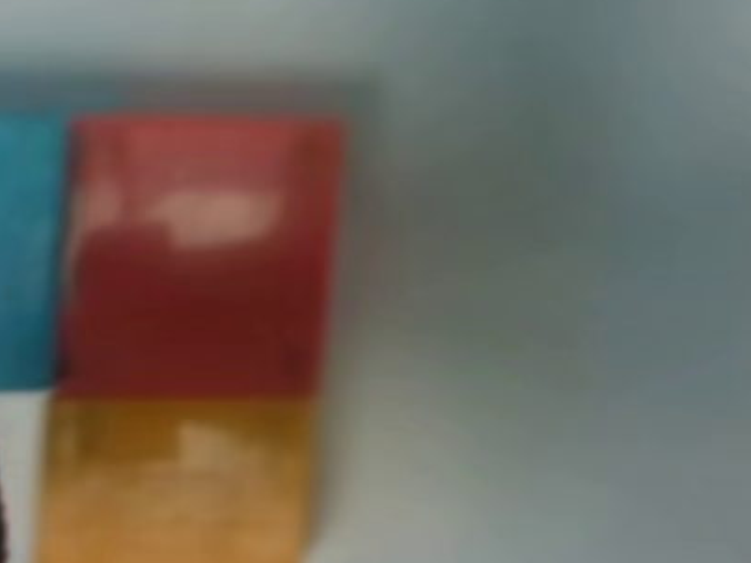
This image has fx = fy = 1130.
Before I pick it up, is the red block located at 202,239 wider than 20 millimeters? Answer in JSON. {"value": true}
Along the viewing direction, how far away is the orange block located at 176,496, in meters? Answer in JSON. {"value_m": 0.184}
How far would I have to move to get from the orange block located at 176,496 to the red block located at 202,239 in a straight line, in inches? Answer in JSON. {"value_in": 1.7}
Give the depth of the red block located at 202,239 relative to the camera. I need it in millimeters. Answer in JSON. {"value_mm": 181}
